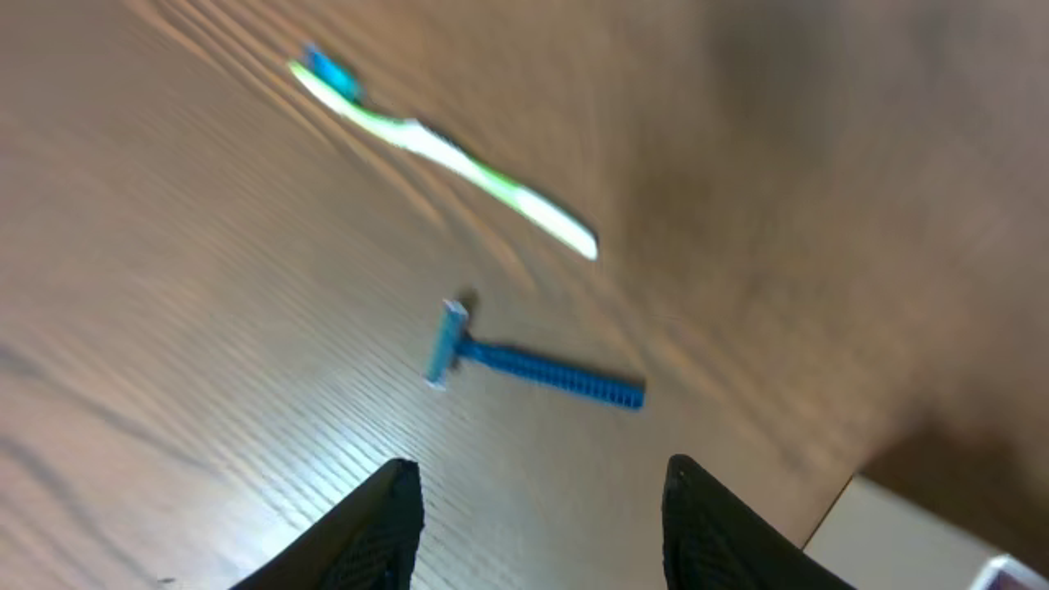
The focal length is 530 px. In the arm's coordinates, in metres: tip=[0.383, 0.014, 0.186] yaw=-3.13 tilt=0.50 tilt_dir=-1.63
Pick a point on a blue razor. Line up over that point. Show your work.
Blue razor: at (533, 367)
Where the gripper would land: (513, 374)
Error right in the image: about 0.011 m
Error up in the image: about 0.004 m
Image right, in the arm's axes = (cos(yaw), sin(yaw)) = (cos(-3.13), sin(-3.13)) = (-1.000, -0.012)
Image up, in the arm's axes = (-sin(yaw), cos(yaw)) = (0.012, -1.000)
Move = error right * image right + error up * image up = 0.011 * (-1.000, -0.012) + 0.004 * (0.012, -1.000) = (-0.011, -0.004) m
Goal = tip + move = (0.383, 0.014) + (-0.011, -0.004) = (0.372, 0.010) m
Length of the move = sqrt((-0.011)^2 + (-0.004)^2) = 0.012 m
Lined up before moving (within 0.02 m)? 0.012 < 0.02, so yes
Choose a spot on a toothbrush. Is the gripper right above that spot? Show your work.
Toothbrush: at (322, 76)
Where the gripper would land: (513, 374)
Error right in the image: about -0.105 m
Error up in the image: about 0.162 m
Image right, in the arm's axes = (cos(yaw), sin(yaw)) = (cos(-3.13), sin(-3.13)) = (-1.000, -0.012)
Image up, in the arm's axes = (-sin(yaw), cos(yaw)) = (0.012, -1.000)
Move = error right * image right + error up * image up = -0.105 * (-1.000, -0.012) + 0.162 * (0.012, -1.000) = (0.107, -0.161) m
Goal = tip + move = (0.383, 0.014) + (0.107, -0.161) = (0.490, -0.147) m
Length of the move = sqrt(0.107^2 + (-0.161)^2) = 0.193 m
Lined up (within 0.02 m)? 0.193 >= 0.02, so no
